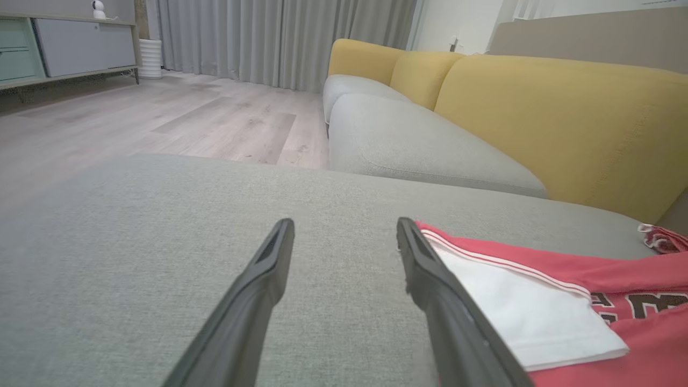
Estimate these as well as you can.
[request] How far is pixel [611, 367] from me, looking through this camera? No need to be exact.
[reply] That's 7 inches.
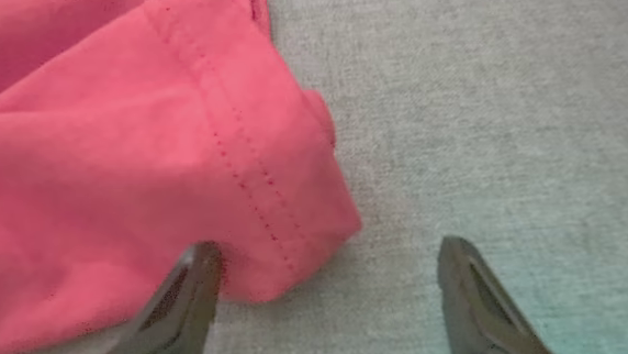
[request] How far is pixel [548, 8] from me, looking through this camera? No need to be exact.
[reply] That's 6 inches.
